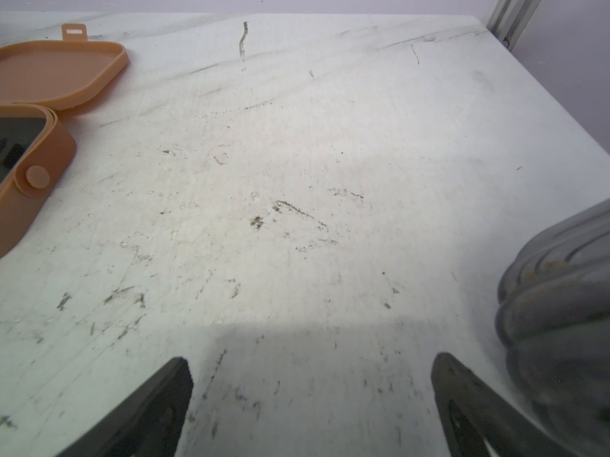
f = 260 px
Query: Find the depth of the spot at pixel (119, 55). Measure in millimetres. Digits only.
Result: 217
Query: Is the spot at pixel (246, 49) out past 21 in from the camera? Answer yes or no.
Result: No.
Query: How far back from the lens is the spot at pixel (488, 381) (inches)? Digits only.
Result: 4.4
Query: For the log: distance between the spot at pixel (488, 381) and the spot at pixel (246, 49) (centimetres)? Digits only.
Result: 30.3
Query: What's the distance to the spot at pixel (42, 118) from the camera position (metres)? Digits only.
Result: 0.166
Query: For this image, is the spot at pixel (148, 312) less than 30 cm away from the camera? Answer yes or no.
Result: Yes.
